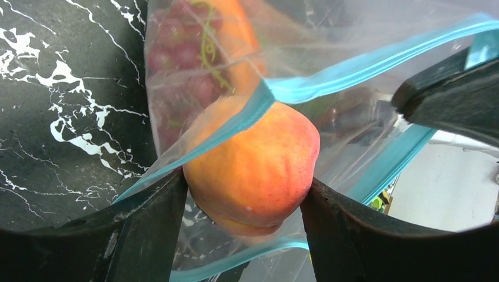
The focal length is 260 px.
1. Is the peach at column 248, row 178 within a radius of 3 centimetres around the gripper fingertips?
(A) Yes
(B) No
B
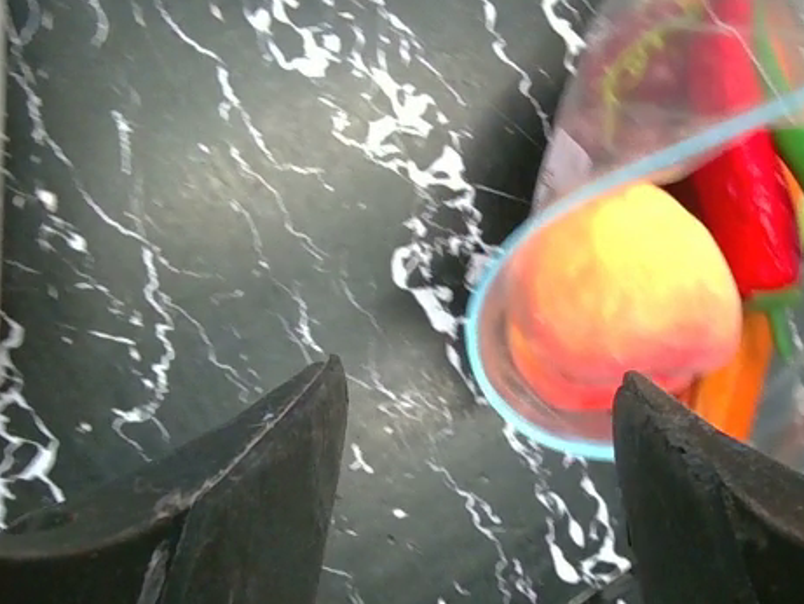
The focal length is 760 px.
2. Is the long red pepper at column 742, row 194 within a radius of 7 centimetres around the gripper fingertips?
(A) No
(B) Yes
A
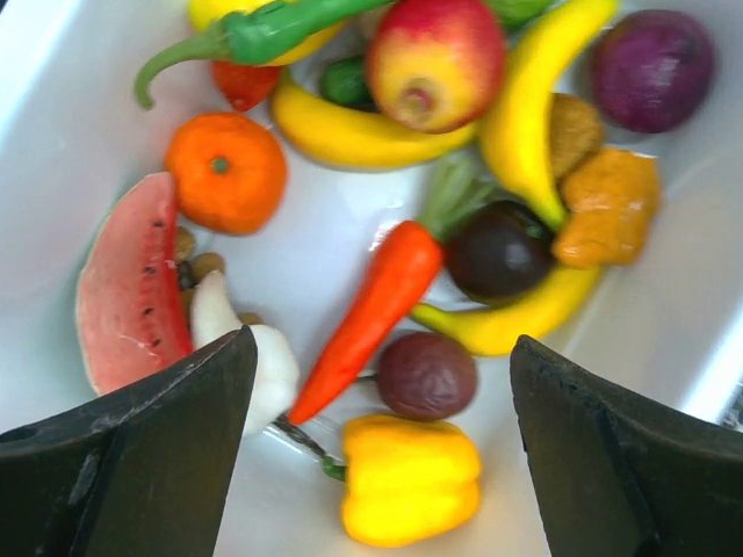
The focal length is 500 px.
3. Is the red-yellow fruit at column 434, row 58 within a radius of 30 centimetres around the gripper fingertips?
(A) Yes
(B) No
A
